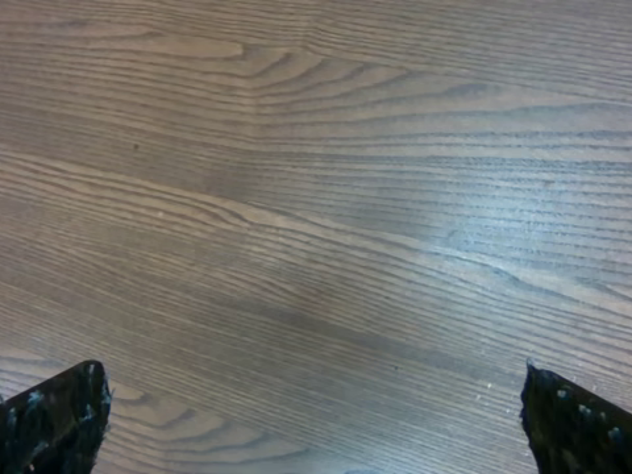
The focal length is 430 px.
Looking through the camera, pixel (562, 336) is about 28 cm away.
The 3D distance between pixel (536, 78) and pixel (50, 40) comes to 40 cm.
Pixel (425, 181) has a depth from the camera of 30 cm.
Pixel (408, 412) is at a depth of 30 cm.
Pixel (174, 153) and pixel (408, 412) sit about 26 cm from each other.
